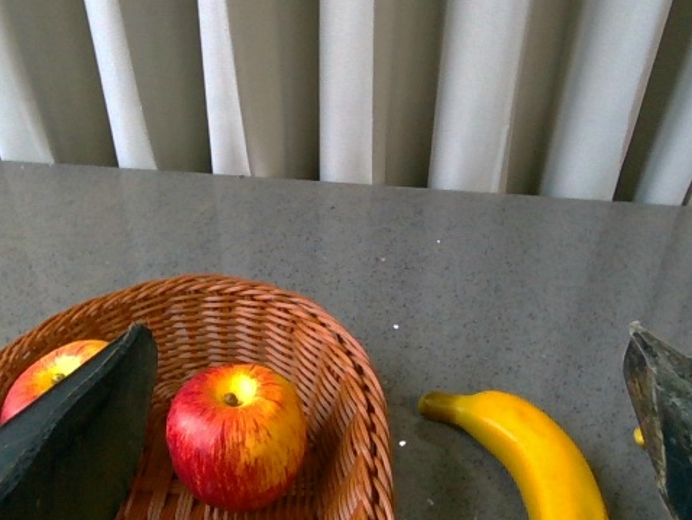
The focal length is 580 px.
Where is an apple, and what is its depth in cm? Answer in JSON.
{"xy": [235, 419], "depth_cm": 28.7}
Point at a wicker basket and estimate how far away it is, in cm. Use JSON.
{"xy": [209, 320], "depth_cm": 40.5}
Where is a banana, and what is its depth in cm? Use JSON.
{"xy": [543, 461], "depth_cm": 32.7}
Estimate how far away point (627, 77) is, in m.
0.59
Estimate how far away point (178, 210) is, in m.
0.64
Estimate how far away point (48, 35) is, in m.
0.66
